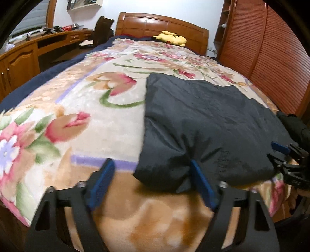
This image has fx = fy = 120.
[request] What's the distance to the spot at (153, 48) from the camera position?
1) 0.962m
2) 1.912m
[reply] 1
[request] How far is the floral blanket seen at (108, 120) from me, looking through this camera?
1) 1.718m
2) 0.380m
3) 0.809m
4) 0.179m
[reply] 4
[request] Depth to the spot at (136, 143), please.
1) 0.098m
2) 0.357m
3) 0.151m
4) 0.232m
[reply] 3
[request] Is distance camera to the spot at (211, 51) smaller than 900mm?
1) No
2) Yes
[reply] 1
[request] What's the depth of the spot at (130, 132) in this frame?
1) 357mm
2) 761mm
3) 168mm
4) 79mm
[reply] 3
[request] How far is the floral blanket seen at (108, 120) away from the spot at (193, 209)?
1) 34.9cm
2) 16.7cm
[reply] 2
